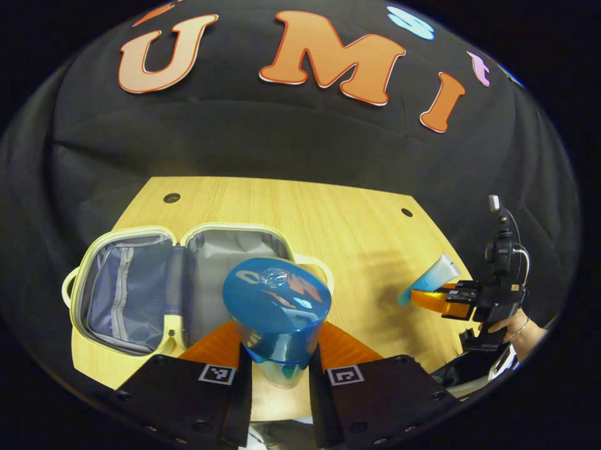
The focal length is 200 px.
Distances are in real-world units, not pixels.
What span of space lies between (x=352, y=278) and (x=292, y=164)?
1.442 feet

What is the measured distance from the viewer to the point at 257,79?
381mm

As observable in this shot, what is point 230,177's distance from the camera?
0.682 metres

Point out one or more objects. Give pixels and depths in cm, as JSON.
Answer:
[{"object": "bench", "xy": [355, 230], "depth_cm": 59.9}, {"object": "suitcase", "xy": [174, 284], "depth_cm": 25.8}, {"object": "bottle", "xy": [276, 312], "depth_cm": 6.8}]

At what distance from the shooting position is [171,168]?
1.812 ft

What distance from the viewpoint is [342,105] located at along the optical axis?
479mm

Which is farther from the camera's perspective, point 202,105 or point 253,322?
point 202,105

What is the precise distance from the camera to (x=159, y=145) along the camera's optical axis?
0.469m

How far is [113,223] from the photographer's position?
601mm

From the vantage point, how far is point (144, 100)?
0.328m

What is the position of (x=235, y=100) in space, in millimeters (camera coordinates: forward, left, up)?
(423, 165, 384)

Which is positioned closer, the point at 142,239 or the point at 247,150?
the point at 142,239

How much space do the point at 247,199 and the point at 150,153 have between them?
0.387 m

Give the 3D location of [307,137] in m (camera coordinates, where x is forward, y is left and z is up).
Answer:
(0.558, -0.026, 0.304)

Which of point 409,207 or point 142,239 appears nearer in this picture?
point 142,239

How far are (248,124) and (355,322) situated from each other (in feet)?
2.058

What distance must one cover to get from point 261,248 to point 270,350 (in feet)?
1.228

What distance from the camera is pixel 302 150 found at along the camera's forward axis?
596 mm
